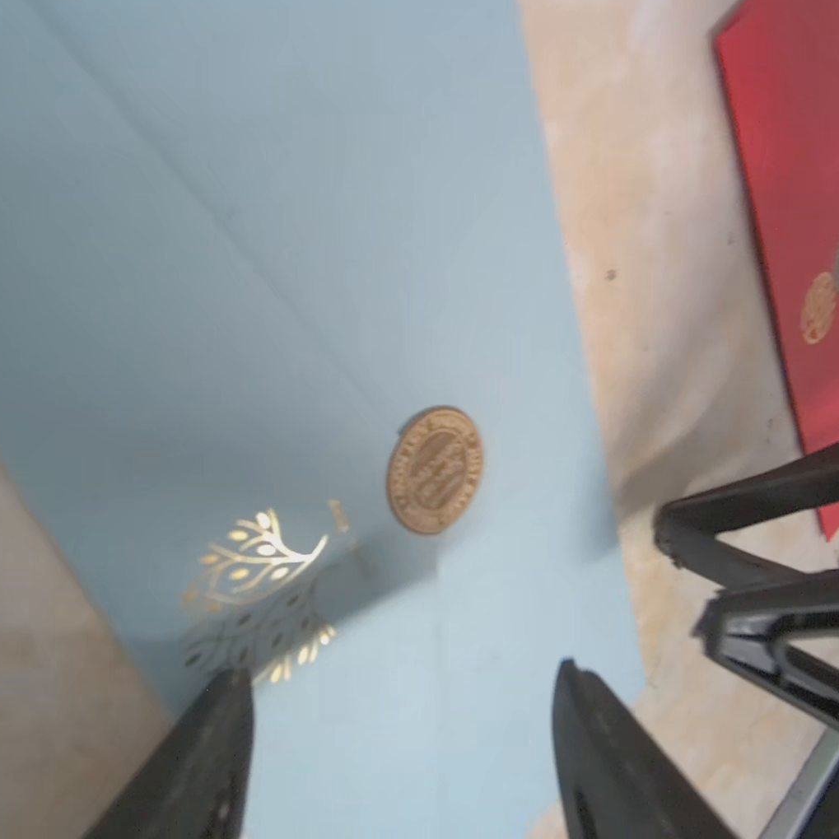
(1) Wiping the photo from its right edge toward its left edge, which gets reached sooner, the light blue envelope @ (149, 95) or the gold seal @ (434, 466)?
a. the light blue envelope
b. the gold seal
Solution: b
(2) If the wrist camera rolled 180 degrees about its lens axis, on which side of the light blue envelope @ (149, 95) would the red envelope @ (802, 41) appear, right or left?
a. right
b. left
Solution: b
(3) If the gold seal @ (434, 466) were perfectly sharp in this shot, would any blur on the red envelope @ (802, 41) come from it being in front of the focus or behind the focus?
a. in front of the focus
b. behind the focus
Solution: b
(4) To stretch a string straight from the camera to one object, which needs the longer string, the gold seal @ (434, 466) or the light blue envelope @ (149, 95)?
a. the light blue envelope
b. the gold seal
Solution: b
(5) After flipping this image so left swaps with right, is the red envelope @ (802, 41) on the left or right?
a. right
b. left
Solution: b
